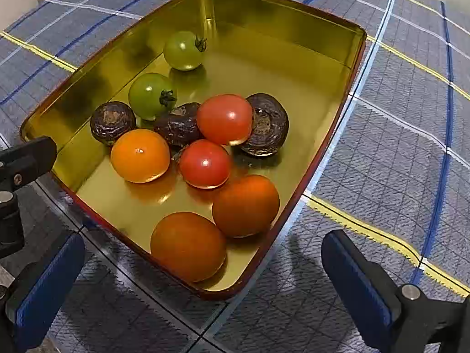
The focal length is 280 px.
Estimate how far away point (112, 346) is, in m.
0.13
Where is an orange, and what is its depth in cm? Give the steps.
Location: (187, 243)
Edge pixels: (158, 222), (219, 268)
Size in pixels = √((219 − 158)² + (268 − 222)²) = 76 px
Physical size ≈ 3.8 cm
Depth = focal length × physical size ÷ size in pixels = 280 × 3.8 ÷ 76 = 14.0 cm
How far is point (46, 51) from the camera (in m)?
0.31
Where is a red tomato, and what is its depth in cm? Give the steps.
Location: (226, 115)
Edge pixels: (197, 117), (252, 121)
Size in pixels = √((252 − 197)² + (121 − 117)²) = 55 px
Physical size ≈ 3.3 cm
Depth = focal length × physical size ÷ size in pixels = 280 × 3.3 ÷ 55 = 16.8 cm
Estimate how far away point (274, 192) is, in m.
0.14
